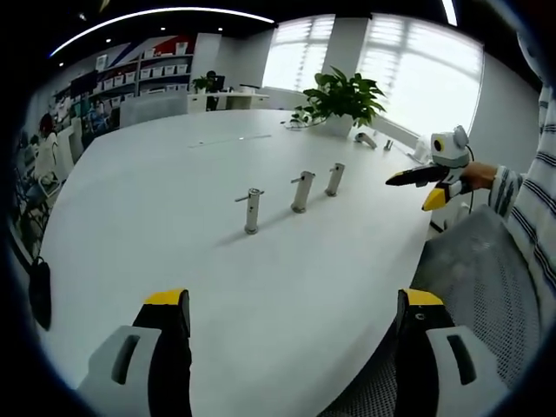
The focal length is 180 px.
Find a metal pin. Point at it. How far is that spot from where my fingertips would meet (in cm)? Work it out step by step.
Where the fingertips would meet: pixel (295, 298), depth ≈ 11.6 cm
Metal pin: pixel (336, 171), depth ≈ 33.2 cm
Forward = object depth − fingertip depth = 33.2 − 11.6 = 21.6 cm
Right of the fingertips ≈ 8.3 cm
Down from the fingertips ≈ -13.6 cm
Distance = √(forward² + right² + down²) = √(21.6² + 8.3² + (-13.6)²) = 26.8 cm
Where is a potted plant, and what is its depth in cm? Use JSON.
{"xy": [342, 103], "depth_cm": 71.0}
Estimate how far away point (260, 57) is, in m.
3.034
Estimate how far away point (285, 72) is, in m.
2.866
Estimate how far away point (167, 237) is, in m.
0.201
